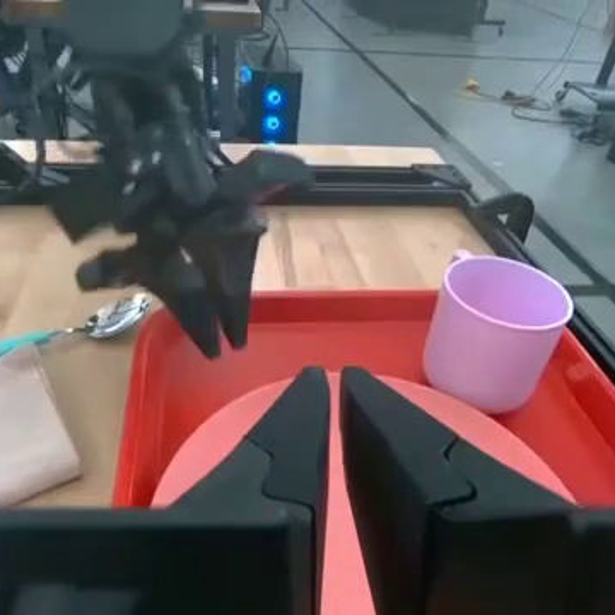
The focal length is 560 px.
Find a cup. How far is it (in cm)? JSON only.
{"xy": [487, 361], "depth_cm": 38.0}
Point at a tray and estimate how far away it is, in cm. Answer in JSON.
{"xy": [332, 330], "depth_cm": 47.3}
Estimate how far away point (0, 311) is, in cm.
46.3
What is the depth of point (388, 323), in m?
0.488
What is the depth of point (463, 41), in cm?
507.6
